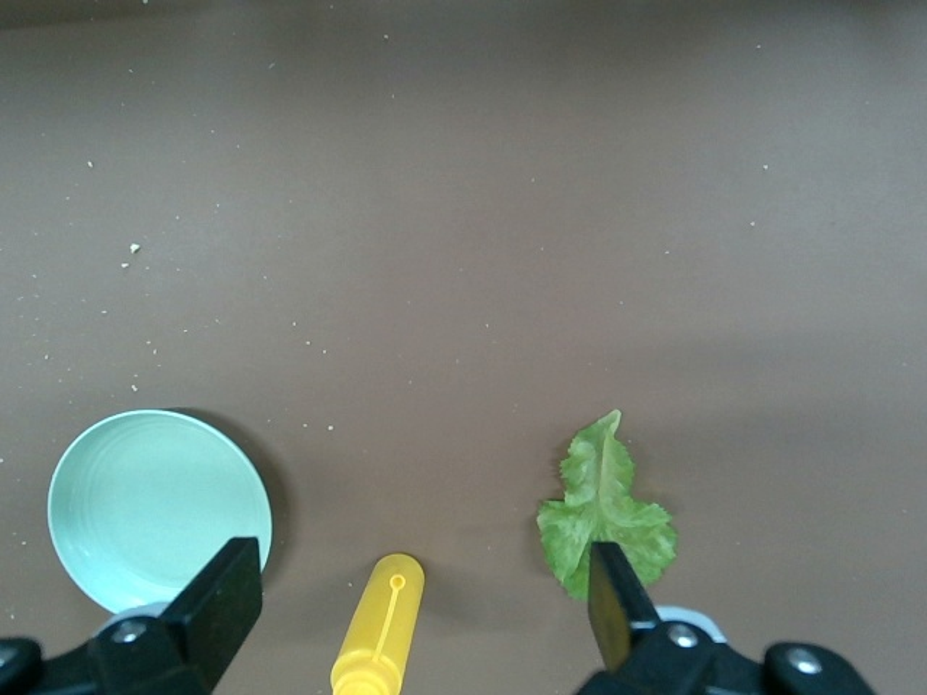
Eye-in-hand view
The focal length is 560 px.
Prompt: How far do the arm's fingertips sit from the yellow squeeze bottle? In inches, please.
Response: 10.0

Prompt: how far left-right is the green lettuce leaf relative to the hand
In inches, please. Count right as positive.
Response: 4.9

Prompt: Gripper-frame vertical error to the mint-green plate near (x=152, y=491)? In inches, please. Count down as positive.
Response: 4.1

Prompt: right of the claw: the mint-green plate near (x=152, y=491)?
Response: no

